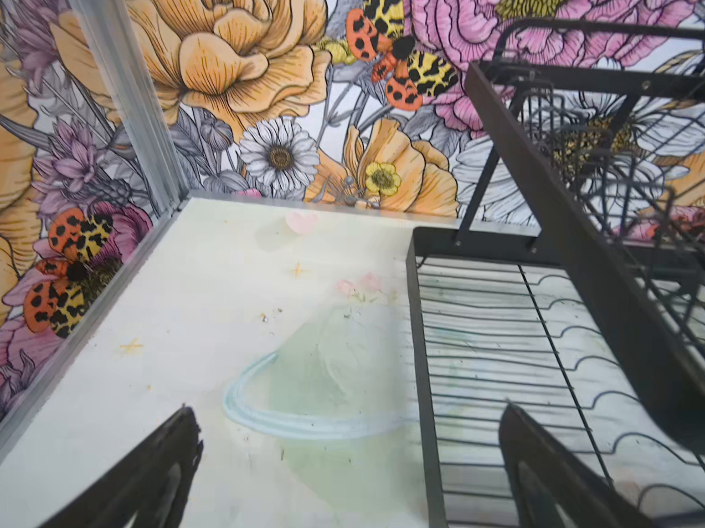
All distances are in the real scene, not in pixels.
> distance the spot at pixel (433, 347) and the spot at pixel (229, 101)
Roughly 41.3 centimeters.
> How far away from the viewer does the spot at pixel (471, 154) sit?
Roughly 45.3 centimeters.
> distance from camera to the spot at pixel (623, 40)?
Roughly 34.6 centimeters.
> Where along the depth axis is the spot at pixel (301, 87), counting from the camera?
Roughly 41.2 centimeters.
> Looking at this photo, what's the depth of the spot at pixel (565, 215)?
Roughly 11.9 centimeters.
> Depth reading at the spot at pixel (60, 79)?
Roughly 32.7 centimeters.
> hey which is further back, the spot at pixel (433, 347) or the spot at pixel (229, 101)
The spot at pixel (229, 101).
